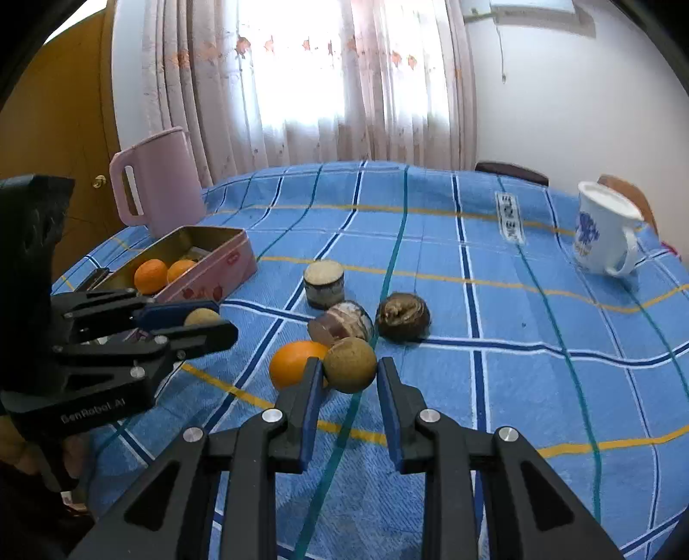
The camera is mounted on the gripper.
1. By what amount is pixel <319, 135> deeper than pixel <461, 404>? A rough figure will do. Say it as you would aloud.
One thousand twenty-nine millimetres
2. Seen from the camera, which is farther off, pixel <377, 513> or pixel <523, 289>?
Pixel <523, 289>
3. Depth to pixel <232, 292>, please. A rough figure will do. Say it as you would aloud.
Two hundred fifty-one millimetres
